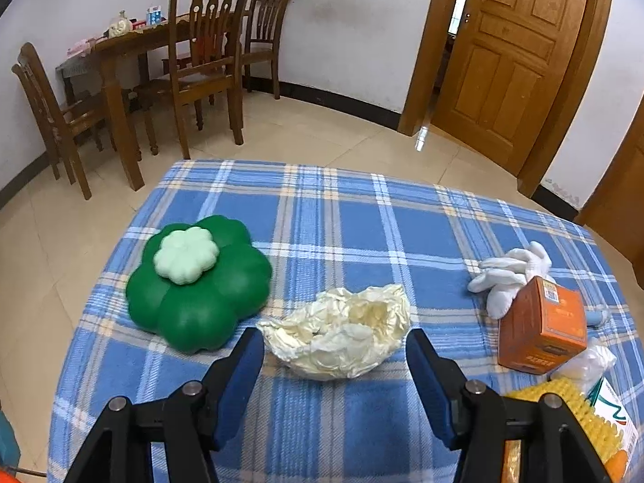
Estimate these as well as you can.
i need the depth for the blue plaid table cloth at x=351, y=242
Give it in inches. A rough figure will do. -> 8 in.
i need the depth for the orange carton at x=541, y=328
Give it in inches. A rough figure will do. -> 5 in.
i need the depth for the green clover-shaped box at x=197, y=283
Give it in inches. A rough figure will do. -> 5 in.
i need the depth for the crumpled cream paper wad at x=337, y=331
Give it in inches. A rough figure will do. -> 4 in.
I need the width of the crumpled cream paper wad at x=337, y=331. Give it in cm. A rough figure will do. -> 4 cm.
